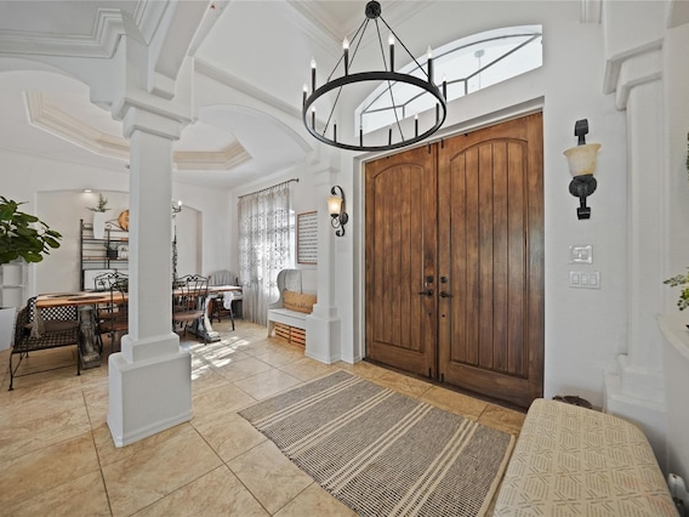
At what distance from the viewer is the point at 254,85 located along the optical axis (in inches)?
107

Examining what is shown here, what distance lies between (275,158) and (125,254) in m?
3.53

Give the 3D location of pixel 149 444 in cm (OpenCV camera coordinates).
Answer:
(-130, 125, 194)

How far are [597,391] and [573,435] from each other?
0.98 m

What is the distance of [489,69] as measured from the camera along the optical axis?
2.47 metres

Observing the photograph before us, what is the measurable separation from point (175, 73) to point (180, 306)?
128 inches

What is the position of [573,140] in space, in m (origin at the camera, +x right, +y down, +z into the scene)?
(1.63, -0.84, 1.95)

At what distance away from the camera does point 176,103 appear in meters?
2.18

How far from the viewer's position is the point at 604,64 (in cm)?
164

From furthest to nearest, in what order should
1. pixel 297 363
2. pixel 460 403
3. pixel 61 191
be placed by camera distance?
1. pixel 61 191
2. pixel 297 363
3. pixel 460 403

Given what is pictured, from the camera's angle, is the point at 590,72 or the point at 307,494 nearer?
the point at 307,494

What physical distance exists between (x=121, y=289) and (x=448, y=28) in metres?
4.84

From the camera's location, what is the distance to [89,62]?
2.08 m

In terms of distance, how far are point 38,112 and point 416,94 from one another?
4.67 m

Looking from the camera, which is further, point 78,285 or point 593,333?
point 78,285

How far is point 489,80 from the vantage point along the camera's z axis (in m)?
2.47

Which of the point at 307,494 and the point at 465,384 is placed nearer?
the point at 307,494

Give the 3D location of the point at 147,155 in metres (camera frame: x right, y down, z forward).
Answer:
(-1.40, -0.73, 2.07)

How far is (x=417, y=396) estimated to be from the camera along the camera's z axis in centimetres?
257

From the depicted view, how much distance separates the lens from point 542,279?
2154 millimetres

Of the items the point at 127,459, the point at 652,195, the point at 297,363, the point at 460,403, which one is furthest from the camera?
the point at 297,363

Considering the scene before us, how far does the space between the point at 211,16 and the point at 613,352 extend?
141 inches

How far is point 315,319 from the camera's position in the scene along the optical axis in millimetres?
3537
